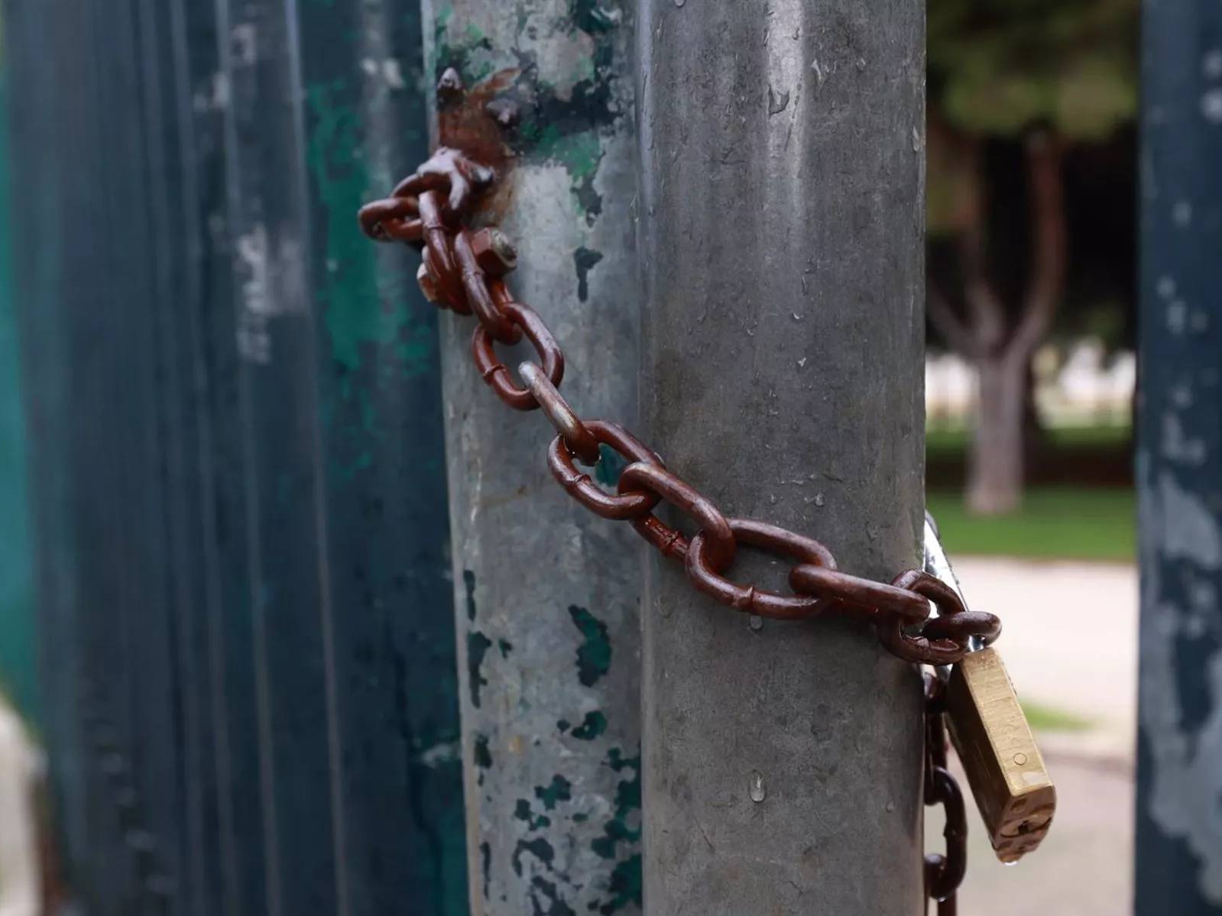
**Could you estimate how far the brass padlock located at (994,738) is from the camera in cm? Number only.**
42.6

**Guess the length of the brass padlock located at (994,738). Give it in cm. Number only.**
7.5

